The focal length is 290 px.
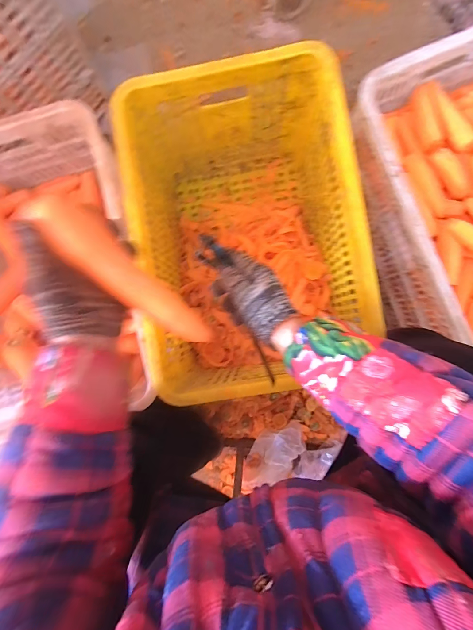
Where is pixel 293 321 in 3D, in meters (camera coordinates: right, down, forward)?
(0.059, 0.007, 0.304)

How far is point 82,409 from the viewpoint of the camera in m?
0.254

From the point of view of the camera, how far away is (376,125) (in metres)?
0.464

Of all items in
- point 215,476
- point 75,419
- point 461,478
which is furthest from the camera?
point 215,476

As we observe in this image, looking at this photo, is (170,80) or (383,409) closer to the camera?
(383,409)

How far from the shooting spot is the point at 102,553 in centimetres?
24.0

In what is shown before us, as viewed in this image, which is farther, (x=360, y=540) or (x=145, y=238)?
(x=145, y=238)

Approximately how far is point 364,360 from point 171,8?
1064 millimetres

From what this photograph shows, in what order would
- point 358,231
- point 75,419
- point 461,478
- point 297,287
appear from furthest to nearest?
point 297,287 > point 358,231 > point 75,419 > point 461,478

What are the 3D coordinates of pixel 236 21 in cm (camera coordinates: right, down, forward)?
(-0.1, -78.1, 77.8)

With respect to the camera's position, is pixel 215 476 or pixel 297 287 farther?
pixel 215 476

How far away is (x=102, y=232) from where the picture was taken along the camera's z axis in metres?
0.267

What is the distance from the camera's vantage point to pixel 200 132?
0.591m

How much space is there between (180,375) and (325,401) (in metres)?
0.317

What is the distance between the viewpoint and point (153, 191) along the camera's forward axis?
0.575m

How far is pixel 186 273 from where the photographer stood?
2.267ft

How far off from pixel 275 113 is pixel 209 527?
2.236ft

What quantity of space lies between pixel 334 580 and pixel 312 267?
517 mm

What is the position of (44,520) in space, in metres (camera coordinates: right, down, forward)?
(-0.148, 0.159, 0.226)

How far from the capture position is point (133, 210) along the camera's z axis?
0.464 meters

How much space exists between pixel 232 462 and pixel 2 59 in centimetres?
93.2

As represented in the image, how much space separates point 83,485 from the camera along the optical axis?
0.241 m

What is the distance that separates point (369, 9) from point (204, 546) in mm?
1162
